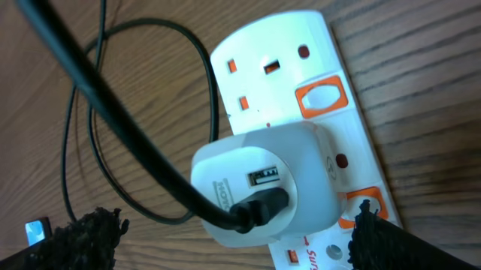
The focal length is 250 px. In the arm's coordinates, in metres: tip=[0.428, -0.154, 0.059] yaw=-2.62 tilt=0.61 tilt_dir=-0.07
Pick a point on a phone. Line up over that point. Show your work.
Phone: at (37, 228)
Spot straight below the gripper: (291, 181)
Offset right in the image ≈ -0.377 m
Offset up in the image ≈ -0.133 m
Image right, in the arm's axes = (cos(yaw), sin(yaw)) = (cos(-2.62), sin(-2.62)) = (-0.867, -0.498)
Image up, in the arm's axes = (-sin(yaw), cos(yaw)) = (0.498, -0.867)
Move = offset right × image right + offset up × image up = -0.377 × (-0.867, -0.498) + (-0.133) × (0.498, -0.867) = (0.261, 0.303) m
New position = tip + move = (0.428, -0.154) + (0.261, 0.303) = (0.689, 0.149) m
Distance to move = √(0.261² + 0.303²) = 0.400 m
Lined up before moving (within 0.02 m)? 0.400 ≥ 0.02, so no
